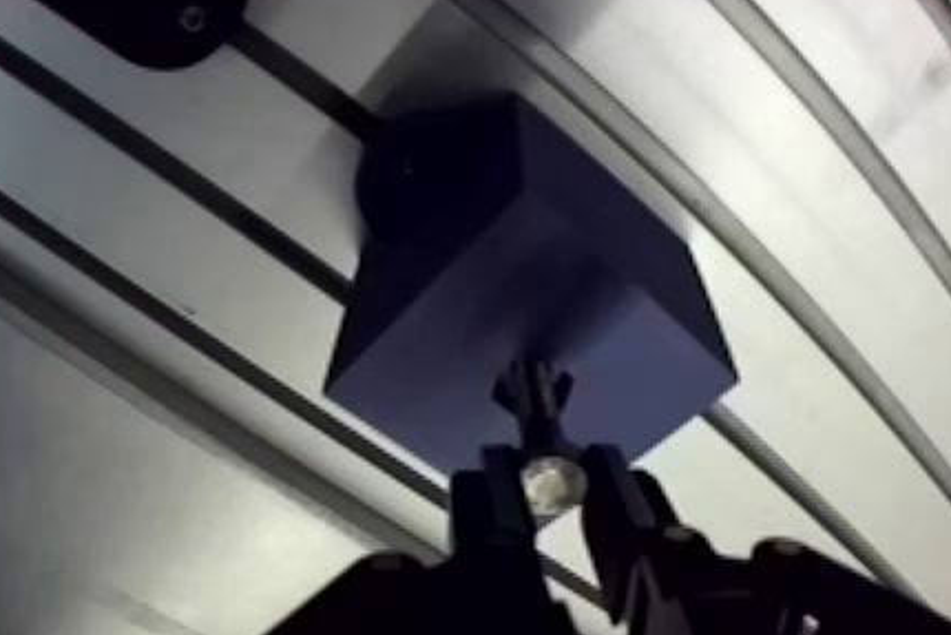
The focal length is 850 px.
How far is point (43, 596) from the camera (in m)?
0.383
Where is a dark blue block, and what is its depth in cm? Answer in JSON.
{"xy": [520, 264], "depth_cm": 18.5}
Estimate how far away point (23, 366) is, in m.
0.293
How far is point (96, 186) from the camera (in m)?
0.259
